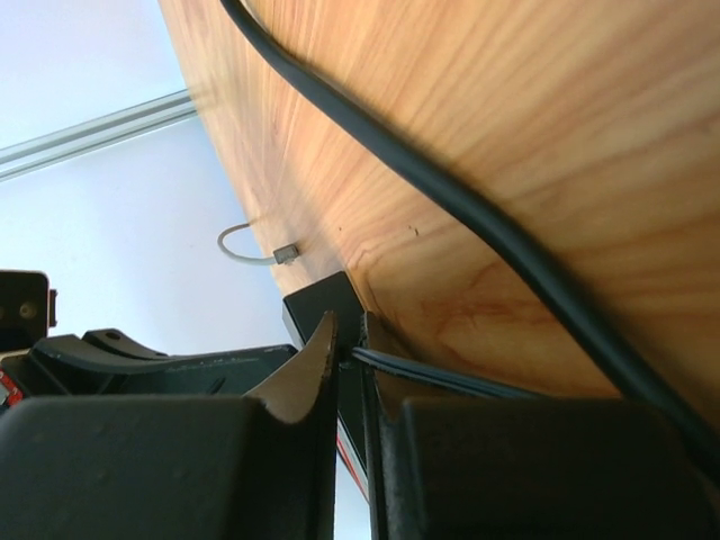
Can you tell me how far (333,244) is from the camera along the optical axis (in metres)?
0.16

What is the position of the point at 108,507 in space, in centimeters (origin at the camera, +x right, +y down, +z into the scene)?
(-1.7, 1.6, 2.9)

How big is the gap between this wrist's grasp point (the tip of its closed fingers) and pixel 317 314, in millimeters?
16

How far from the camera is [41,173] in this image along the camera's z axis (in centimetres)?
62.2

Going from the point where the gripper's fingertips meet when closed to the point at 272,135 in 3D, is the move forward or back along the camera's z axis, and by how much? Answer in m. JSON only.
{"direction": "forward", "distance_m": 0.030}

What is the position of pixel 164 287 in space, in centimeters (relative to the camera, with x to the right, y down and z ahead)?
(-28.3, 2.9, 64.6)

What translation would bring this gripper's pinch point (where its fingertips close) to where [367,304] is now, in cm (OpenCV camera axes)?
(0.5, -0.8, 0.3)

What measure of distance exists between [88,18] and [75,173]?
0.893 feet

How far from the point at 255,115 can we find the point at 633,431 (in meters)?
0.19

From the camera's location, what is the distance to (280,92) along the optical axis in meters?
0.14

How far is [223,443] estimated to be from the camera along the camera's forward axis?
1.32 inches

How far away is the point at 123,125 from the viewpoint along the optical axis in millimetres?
617

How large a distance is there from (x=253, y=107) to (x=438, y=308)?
142mm

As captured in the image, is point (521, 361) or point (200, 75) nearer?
point (521, 361)

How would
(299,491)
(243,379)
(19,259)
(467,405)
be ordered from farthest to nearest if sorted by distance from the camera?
1. (19,259)
2. (243,379)
3. (299,491)
4. (467,405)

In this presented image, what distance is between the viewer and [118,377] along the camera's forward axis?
199 millimetres

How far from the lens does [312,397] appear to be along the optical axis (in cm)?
8.0

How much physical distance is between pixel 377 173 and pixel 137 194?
65.4 centimetres

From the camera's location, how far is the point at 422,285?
3.76 inches

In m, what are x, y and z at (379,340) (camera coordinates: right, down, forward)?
(0.007, 0.020, 0.119)

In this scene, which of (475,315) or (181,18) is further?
(181,18)

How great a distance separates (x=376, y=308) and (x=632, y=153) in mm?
110

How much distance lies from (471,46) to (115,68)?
23.26 inches

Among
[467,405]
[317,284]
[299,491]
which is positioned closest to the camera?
[467,405]

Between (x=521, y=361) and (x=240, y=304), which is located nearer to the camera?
(x=521, y=361)

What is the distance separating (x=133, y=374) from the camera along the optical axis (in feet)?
0.66

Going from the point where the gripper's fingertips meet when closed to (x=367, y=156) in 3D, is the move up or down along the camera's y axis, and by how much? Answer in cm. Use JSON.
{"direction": "up", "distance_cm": 4.4}
